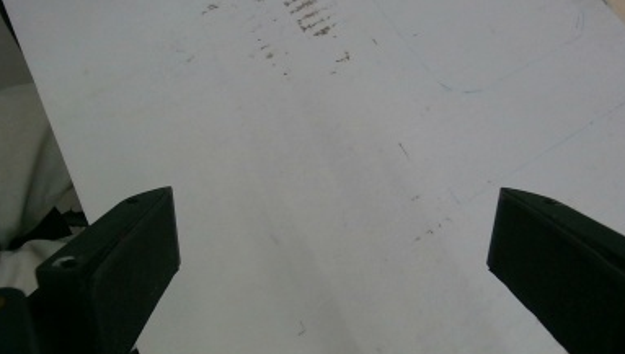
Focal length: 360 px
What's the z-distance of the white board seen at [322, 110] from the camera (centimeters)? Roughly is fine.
29 cm
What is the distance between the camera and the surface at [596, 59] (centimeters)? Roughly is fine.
33 cm
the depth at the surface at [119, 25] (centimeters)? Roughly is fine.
30 cm
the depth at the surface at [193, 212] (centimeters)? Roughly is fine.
26 cm
